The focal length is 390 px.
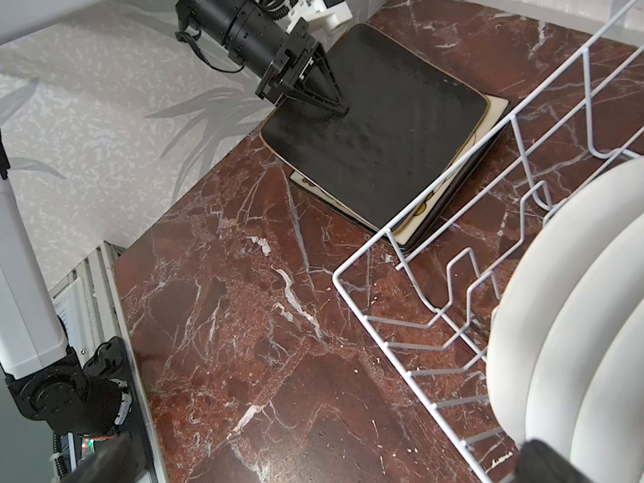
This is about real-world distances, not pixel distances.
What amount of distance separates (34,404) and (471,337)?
0.451 m

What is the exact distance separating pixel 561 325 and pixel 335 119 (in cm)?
34.1

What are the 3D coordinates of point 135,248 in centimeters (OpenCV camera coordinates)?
(-32.5, 1.1, 67.3)

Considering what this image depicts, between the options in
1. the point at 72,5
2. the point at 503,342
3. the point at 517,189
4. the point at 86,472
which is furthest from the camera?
the point at 517,189

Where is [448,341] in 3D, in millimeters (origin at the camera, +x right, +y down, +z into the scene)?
(115, 85, 355)

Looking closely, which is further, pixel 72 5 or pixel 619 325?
pixel 72 5

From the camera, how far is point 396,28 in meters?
0.644

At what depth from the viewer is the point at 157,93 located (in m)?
0.636

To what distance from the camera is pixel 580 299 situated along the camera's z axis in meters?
0.188

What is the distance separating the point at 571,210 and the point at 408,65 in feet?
1.068

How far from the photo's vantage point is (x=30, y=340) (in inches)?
14.90

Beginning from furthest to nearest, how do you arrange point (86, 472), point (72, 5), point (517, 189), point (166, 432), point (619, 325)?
point (166, 432) > point (517, 189) > point (72, 5) > point (619, 325) > point (86, 472)

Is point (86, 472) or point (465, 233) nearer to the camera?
point (86, 472)

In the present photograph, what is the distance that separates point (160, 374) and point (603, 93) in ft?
2.048

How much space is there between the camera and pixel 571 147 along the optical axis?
16.42 inches

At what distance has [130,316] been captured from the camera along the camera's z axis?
23.48 inches

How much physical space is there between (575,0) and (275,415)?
61.6cm

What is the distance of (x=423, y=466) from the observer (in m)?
0.340

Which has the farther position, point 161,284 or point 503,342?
point 161,284

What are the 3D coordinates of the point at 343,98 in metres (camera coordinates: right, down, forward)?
(0.025, -0.160, 0.461)

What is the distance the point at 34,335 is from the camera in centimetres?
37.9

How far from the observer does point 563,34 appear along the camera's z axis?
49.0cm

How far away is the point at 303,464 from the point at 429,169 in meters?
0.317
